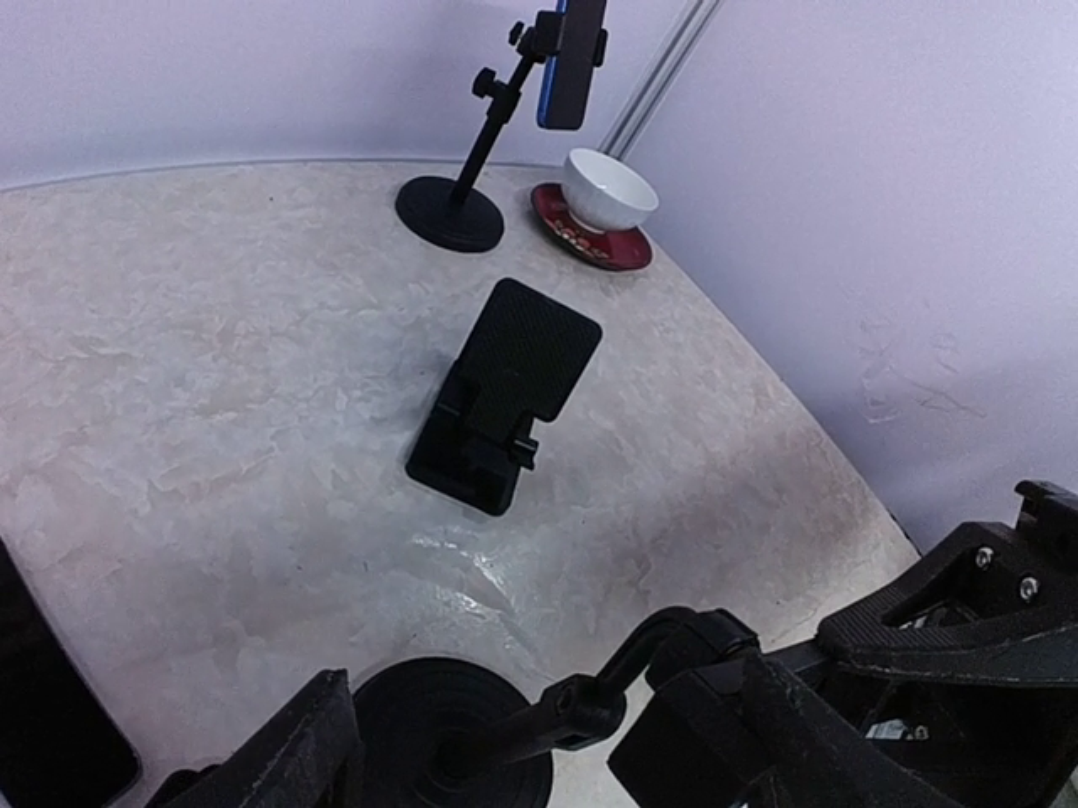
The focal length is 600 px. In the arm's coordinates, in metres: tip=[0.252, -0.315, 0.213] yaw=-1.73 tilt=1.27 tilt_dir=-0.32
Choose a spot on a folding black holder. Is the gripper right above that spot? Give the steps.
Folding black holder: pixel (529, 349)
Going straight down, the gripper lands at: (351, 794)
Gap right in the image ≈ 0.048 m
Gap up in the image ≈ 0.233 m
Image right, in the arm's axes = (cos(yaw), sin(yaw)) = (cos(-1.73), sin(-1.73)) = (-0.159, -0.987)
Image up, in the arm's axes = (-sin(yaw), cos(yaw)) = (0.987, -0.159)
Move = gap right × image right + gap up × image up = 0.048 × (-0.159, -0.987) + 0.233 × (0.987, -0.159) = (0.222, -0.084) m
Goal = tip + move = (0.252, -0.315) + (0.222, -0.084) = (0.474, -0.399) m
Distance to move = √(0.222² + (-0.084)²) = 0.237 m
Lined up (within 0.02 m)? 0.237 ≥ 0.02, so no
